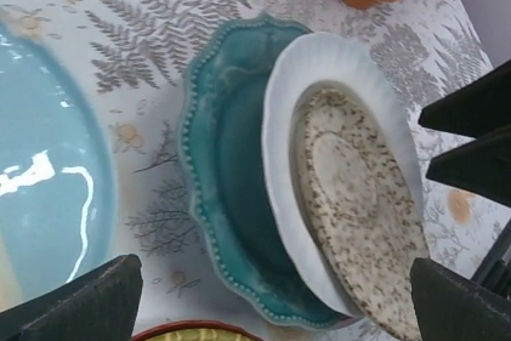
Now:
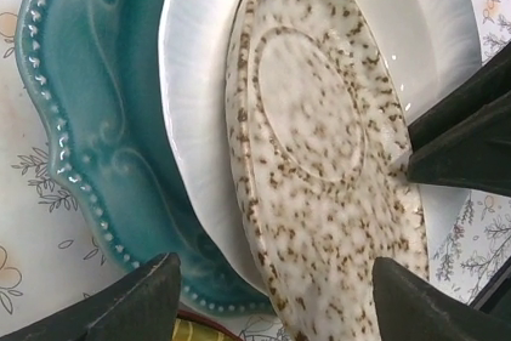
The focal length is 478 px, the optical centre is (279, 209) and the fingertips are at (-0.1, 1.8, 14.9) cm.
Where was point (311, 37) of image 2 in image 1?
[335, 131]
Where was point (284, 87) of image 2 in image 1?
[327, 168]
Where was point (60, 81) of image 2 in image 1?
[197, 160]
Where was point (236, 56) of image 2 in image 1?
[302, 148]
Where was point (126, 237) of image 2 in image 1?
[227, 261]
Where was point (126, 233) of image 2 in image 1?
[226, 259]
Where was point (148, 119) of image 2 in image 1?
[229, 190]
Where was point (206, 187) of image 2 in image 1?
[291, 229]
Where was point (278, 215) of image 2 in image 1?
[339, 241]
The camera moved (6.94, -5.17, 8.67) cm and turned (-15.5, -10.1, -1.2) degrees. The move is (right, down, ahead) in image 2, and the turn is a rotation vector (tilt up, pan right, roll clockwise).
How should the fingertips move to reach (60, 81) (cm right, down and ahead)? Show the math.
In image 1: (197, 160)
Lens distortion: small
Without the rotation = (197, 160) rotated by (15.5, 10.1, 1.2) degrees = (282, 23)
Shift in x = 282 - 60 = 222 px
Pixels from centre = 282 - 279 = 3 px
Depth = (focal length * move right - pixels from centre * move ahead) / shift = (478 * 6.94 - 3 * 8.67) / 222 = (3317.32 - 26.01) / 222 = 3291.31 / 222 = 14.8 cm
Right of the camera = (x - centre x) * depth / focal length = (60 - 279) * 14.8 / 478 = -6.8 cm
Down from the camera = (y - centre y) * depth / focal length = (81 - 209) * 14.8 / 478 = -4.0 cm
From the fingertips = (right, down, depth) - fingertips = (-6.8, -4.0, 14.8) - (-0.1, 1.8, 14.9) = (-6.7, -5.8, -0.1) cm
Between the fingers? no
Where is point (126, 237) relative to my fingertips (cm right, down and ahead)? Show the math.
In image 1: (227, 261)
Lens distortion: small
Without the rotation = (227, 261) rotated by (15.5, 10.1, 1.2) degrees = (312, 130)
Shift in x = 312 - 126 = 186 px
Pixels from centre = 312 - 279 = 33 px
Depth = (focal length * move right - pixels from centre * move ahead) / shift = (478 * 6.94 - 33 * 8.67) / 186 = (3317.32 - 286.11) / 186 = 3031.21 / 186 = 16.3 cm
Right of the camera = (x - centre x) * depth / focal length = (126 - 279) * 16.3 / 478 = -5.2 cm
Down from the camera = (y - centre y) * depth / focal length = (237 - 209) * 16.3 / 478 = 1.0 cm
From the fingertips = (right, down, depth) - fingertips = (-5.2, 1.0, 16.3) - (-0.1, 1.8, 14.9) = (-5.1, -0.8, 1.4) cm
Between the fingers? no
